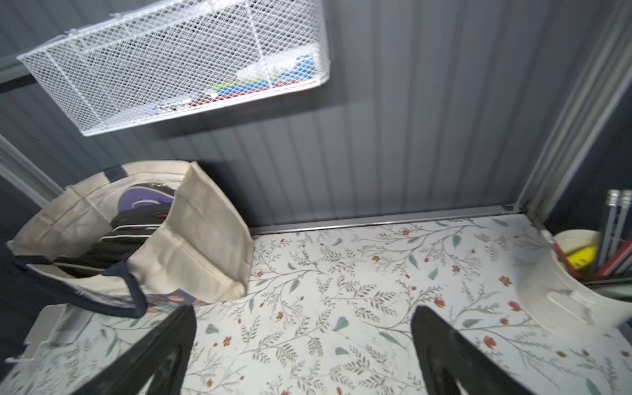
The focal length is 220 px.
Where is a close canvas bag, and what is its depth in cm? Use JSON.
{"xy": [189, 265], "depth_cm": 37.3}
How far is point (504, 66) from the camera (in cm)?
34.1
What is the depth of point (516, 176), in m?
0.45
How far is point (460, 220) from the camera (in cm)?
49.7
